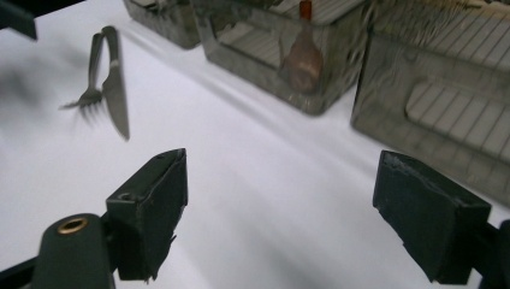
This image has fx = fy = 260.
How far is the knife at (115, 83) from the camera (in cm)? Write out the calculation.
True size ≈ 2.3 cm
Edge pixels: (102, 85), (123, 82)
Size in the image = √((123 - 102)² + (85 - 82)²) = 21 px
Depth = focal length · true size / size in the image = 260 · 2.3 / 21 = 28.5 cm
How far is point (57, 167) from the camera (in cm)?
20.9
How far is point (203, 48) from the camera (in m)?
0.271
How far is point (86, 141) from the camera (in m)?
0.225
